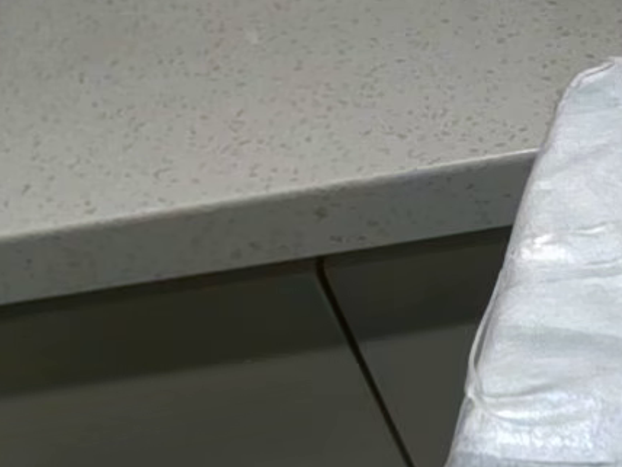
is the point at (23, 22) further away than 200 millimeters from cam yep
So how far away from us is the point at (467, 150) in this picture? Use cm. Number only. 32.4
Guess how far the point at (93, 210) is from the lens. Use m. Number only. 0.370
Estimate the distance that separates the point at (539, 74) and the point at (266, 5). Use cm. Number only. 14.0
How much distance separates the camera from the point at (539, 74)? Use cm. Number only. 33.7
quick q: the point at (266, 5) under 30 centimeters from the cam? nope
